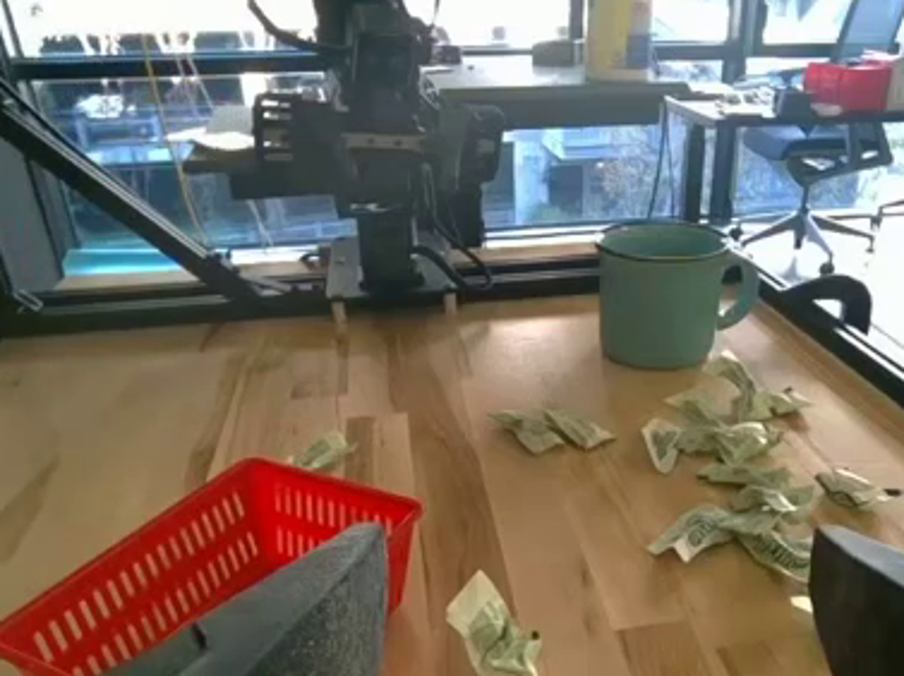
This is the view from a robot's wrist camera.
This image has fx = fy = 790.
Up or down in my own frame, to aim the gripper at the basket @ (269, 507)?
down

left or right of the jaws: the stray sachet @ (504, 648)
left

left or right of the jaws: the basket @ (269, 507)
left

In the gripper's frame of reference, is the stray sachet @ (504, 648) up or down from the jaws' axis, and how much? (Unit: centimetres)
17.8 centimetres down

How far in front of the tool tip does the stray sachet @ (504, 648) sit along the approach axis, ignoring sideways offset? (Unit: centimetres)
approximately 21.8 centimetres

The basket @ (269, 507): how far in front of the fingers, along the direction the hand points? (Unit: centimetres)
approximately 27.9 centimetres

